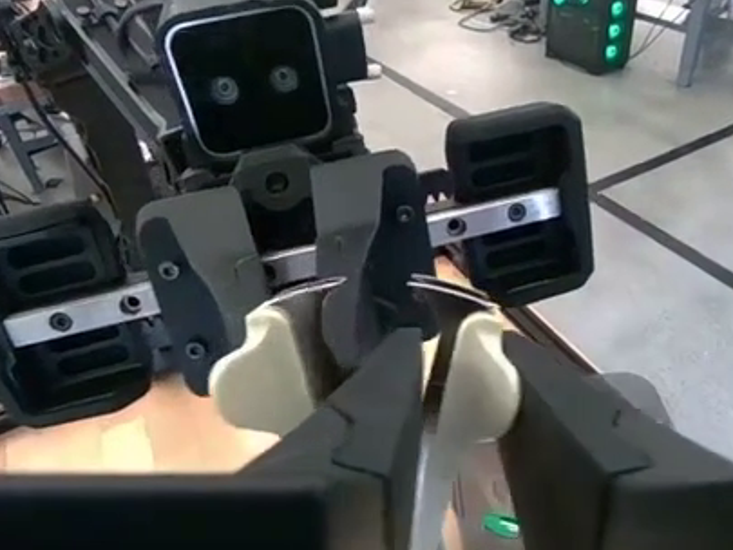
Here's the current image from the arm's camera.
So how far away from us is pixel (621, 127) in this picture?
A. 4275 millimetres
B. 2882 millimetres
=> B
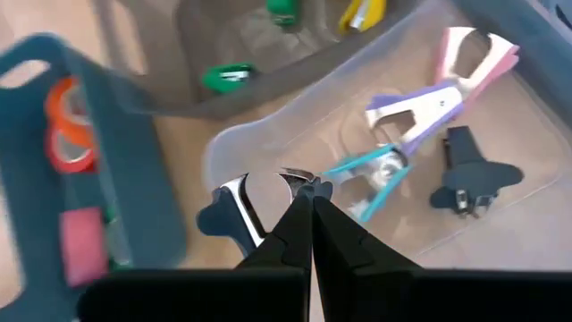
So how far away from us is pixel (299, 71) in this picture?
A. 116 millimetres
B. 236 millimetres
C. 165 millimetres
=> B
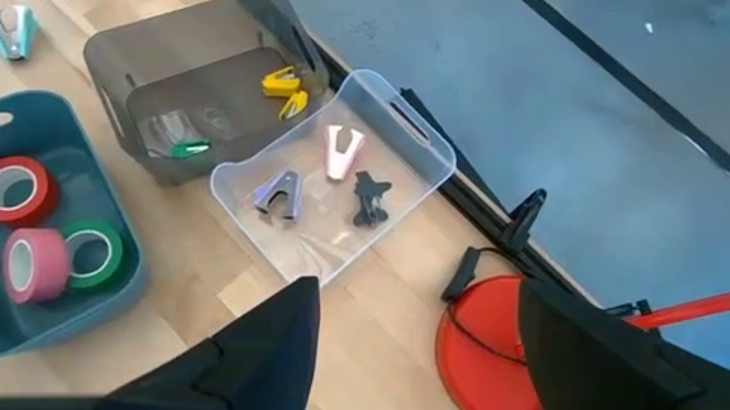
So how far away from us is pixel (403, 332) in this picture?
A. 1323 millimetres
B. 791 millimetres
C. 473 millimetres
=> C
